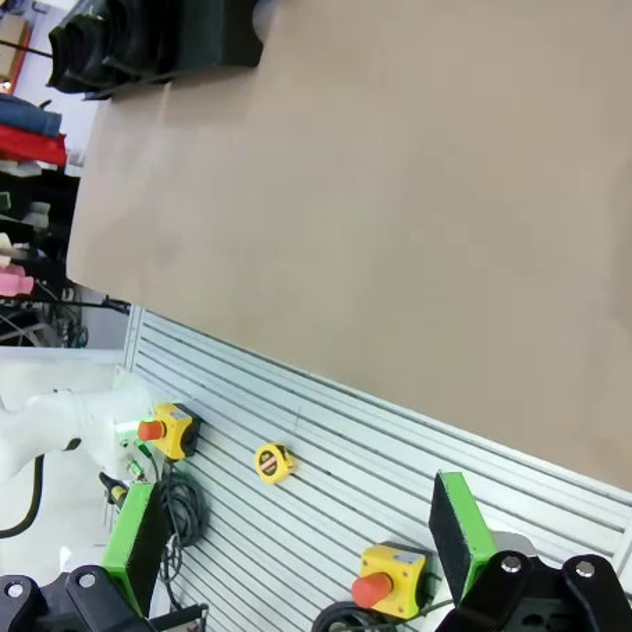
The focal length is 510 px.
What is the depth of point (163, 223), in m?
0.757
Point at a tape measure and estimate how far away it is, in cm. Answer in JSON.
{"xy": [276, 462], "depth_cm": 74.1}
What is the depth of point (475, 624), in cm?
7.8
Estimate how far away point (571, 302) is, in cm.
36.9
